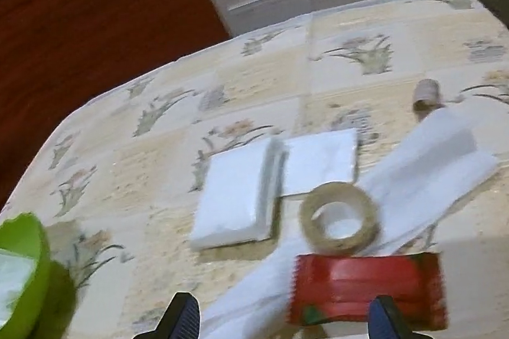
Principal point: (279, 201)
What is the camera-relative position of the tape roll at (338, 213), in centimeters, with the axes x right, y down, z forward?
(2.9, 0.4, 18.8)
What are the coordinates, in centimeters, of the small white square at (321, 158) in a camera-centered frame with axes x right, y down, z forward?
(2.5, -2.9, 22.4)
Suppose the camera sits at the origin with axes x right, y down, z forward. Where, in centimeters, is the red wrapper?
(2.3, 3.8, 16.1)
